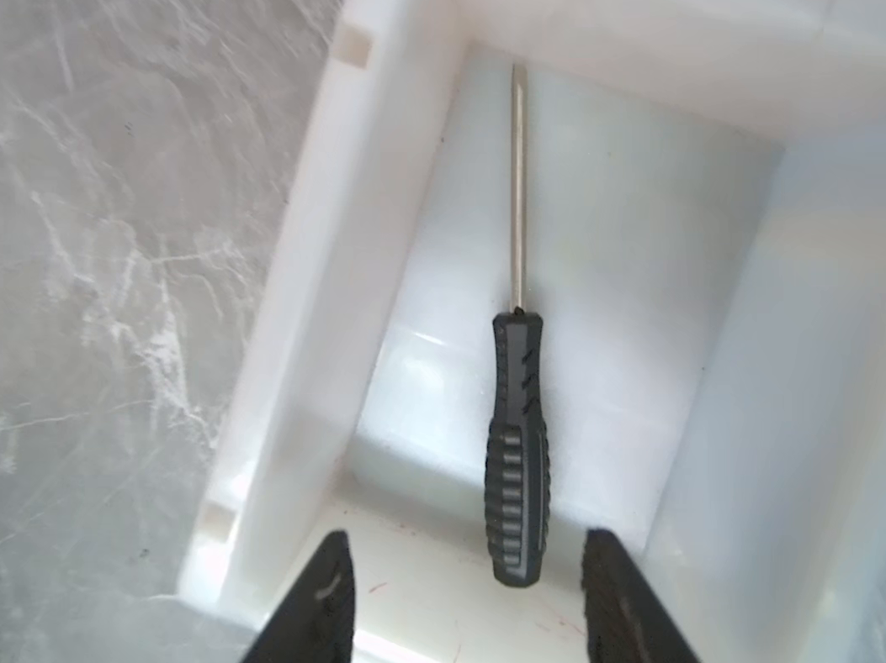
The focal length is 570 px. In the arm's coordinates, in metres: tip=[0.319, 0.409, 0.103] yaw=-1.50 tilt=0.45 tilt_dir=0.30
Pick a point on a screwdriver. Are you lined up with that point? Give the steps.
Screwdriver: at (518, 439)
Going straight down, the gripper lands at: (506, 422)
Gap right in the image: about 0.004 m
Gap up in the image: about -0.004 m
Image right, in the arm's axes = (cos(yaw), sin(yaw)) = (cos(-1.50), sin(-1.50)) = (0.071, -0.997)
Image up, in the arm's axes = (-sin(yaw), cos(yaw)) = (0.997, 0.071)
Move = gap right * image right + gap up * image up = 0.004 * (0.071, -0.997) + (-0.004) * (0.997, 0.071) = (-0.004, -0.004) m
New position = tip + move = (0.319, 0.409) + (-0.004, -0.004) = (0.315, 0.405) m
Length of the move = sqrt((-0.004)^2 + (-0.004)^2) = 0.006 m
Lined up (within 0.02 m)? 0.006 < 0.02, so yes
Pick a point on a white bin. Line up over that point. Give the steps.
White bin: at (692, 107)
Going straight down, the gripper lands at: (506, 422)
Gap right in the image: about 0.055 m
Gap up in the image: about 0.088 m
Image right, in the arm's axes = (cos(yaw), sin(yaw)) = (cos(-1.50), sin(-1.50)) = (0.071, -0.997)
Image up, in the arm's axes = (-sin(yaw), cos(yaw)) = (0.997, 0.071)
Move = gap right * image right + gap up * image up = 0.055 * (0.071, -0.997) + 0.088 * (0.997, 0.071) = (0.092, -0.049) m
New position = tip + move = (0.319, 0.409) + (0.092, -0.049) = (0.411, 0.360) m
Length of the move = sqrt(0.092^2 + (-0.049)^2) = 0.104 m
Lined up before moving (within 0.02 m)? 0.104 >= 0.02, so no
